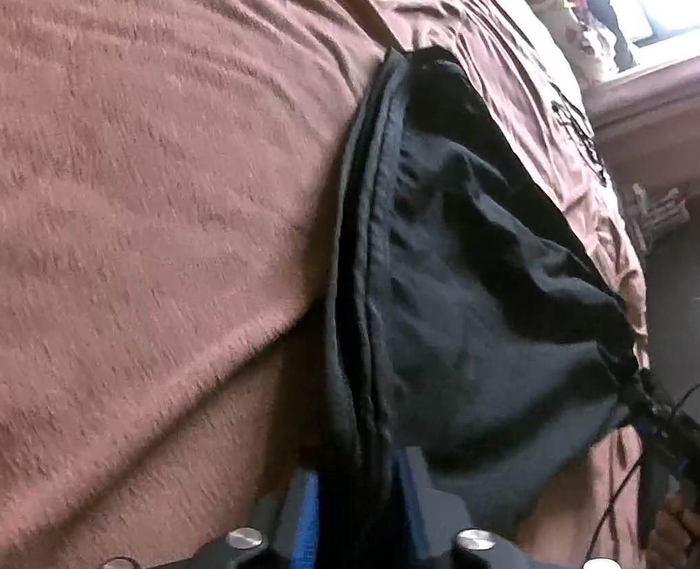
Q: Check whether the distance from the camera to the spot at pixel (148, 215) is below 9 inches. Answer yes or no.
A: yes
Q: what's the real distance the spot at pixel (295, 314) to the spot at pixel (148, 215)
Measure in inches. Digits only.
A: 2.2
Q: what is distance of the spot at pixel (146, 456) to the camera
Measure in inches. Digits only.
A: 3.4
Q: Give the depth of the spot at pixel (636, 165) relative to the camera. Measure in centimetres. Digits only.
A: 151.5
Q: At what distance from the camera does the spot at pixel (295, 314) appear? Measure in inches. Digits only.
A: 5.3
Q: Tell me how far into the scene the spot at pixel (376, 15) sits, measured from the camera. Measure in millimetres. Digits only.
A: 254
